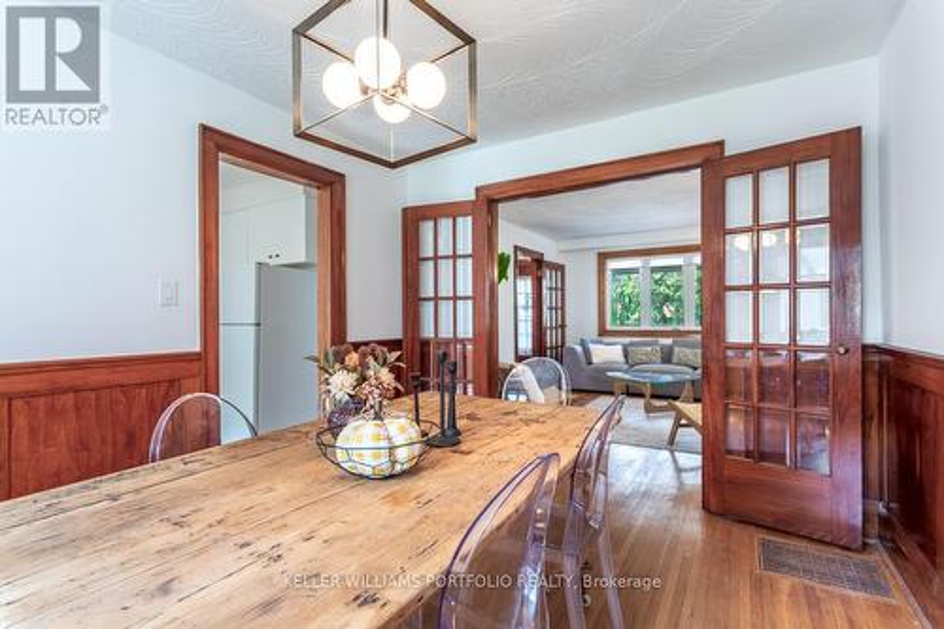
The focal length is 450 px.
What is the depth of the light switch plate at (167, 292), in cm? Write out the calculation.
Opposite edges: (168, 278), (168, 307)
Physical size ≈ 14.5 cm
Size in the image = 307 − 278 = 29 px
Depth = focal length × physical size / size in the image = 450 × 14.5 / 29 = 225.0 cm
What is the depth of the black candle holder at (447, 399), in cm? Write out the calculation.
Opposite edges: (455, 359), (443, 448)
Physical size ≈ 29.5 cm
Size in the image = √((455 − 443)² + (448 − 359)²) = 90 px
Depth = focal length × physical size / size in the image = 450 × 29.5 / 90 = 147.5 cm
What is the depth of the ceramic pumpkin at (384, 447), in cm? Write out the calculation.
Opposite edges: (334, 446), (424, 446)
Physical size ≈ 22.7 cm
Size in the image = 424 − 334 = 90 px
Depth = focal length × physical size / size in the image = 450 × 22.7 / 90 = 113.5 cm
